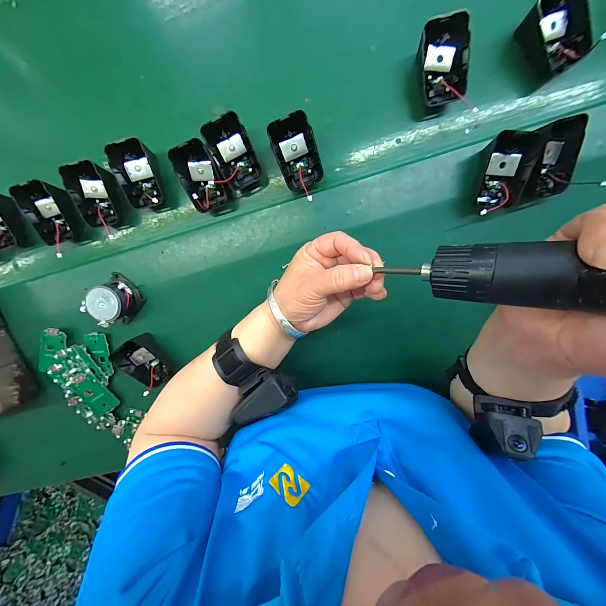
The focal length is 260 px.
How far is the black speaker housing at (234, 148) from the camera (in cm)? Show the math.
Edge pixels: (216, 118), (251, 190)
Actual span ~ 9.0 cm
Apparent span = sqrt((251 - 216)**2 + (190 - 118)**2) = 80 px
Depth = focal length * actual span / apparent span = 260 * 9.0 / 80 = 29.2 cm
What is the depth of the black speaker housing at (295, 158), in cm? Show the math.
Edge pixels: (275, 119), (307, 196)
Actual span ~ 9.1 cm
Apparent span = sqrt((307 - 275)**2 + (196 - 119)**2) = 83 px
Depth = focal length * actual span / apparent span = 260 * 9.1 / 83 = 28.5 cm
